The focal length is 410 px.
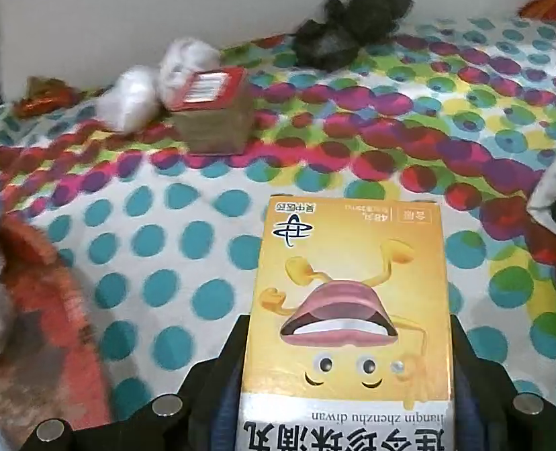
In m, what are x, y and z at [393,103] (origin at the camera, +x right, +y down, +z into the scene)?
(0.085, -0.093, 0.295)

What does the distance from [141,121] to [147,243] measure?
11.6 centimetres

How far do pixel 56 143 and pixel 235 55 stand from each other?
0.623ft

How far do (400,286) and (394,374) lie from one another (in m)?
0.023

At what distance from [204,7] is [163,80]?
0.115m

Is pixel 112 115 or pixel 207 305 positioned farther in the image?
pixel 112 115

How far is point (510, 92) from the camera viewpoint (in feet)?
0.933

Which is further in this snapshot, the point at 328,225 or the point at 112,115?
the point at 112,115

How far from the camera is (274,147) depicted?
0.284m

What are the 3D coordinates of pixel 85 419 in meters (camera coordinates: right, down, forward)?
(-0.107, 0.101, 0.187)

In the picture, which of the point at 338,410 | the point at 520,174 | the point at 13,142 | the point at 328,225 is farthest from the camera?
the point at 13,142

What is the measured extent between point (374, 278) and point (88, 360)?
136mm

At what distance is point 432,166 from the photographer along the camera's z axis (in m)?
0.251

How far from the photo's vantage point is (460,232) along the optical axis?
217mm

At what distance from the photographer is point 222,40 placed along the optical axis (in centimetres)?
38.0

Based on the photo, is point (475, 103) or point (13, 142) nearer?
point (475, 103)

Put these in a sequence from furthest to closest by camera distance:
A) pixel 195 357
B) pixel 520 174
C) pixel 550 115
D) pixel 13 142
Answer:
1. pixel 13 142
2. pixel 550 115
3. pixel 520 174
4. pixel 195 357

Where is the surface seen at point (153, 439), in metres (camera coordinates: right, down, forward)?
(-0.026, 0.041, 0.070)

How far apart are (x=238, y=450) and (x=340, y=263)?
0.178 ft

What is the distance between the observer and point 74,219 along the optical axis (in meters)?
0.278

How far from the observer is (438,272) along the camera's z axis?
0.335 ft

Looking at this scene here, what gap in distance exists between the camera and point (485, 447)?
0.064 metres

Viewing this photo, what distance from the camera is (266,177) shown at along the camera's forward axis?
26.8 centimetres
